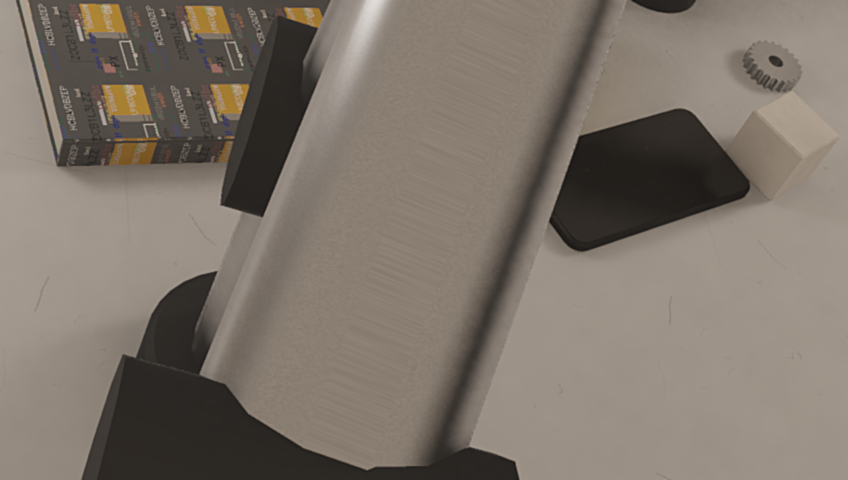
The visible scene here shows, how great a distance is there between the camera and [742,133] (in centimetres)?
106.5

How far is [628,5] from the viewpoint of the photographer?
1153 millimetres

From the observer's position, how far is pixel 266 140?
2.131 ft

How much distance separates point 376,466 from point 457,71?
0.090 meters

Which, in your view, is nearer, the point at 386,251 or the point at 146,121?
the point at 386,251

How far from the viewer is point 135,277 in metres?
0.859

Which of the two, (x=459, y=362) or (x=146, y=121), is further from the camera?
(x=146, y=121)

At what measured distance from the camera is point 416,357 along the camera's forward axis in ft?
1.157

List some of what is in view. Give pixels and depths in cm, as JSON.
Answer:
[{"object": "cube", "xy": [781, 145], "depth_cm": 104.6}, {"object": "phone", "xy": [642, 179], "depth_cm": 102.9}]

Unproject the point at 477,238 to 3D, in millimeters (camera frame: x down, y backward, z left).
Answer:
(0, -363, -12)

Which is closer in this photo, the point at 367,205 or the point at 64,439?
the point at 367,205

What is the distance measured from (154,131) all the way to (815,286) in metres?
0.427

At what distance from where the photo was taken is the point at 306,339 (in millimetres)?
351

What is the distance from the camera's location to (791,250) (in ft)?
3.435

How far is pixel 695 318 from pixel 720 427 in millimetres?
77

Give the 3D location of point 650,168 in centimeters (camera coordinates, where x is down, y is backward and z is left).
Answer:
(-4.5, -103.8, -14.4)

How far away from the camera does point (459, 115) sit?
0.365 m

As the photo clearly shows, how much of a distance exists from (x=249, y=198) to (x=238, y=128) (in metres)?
0.058
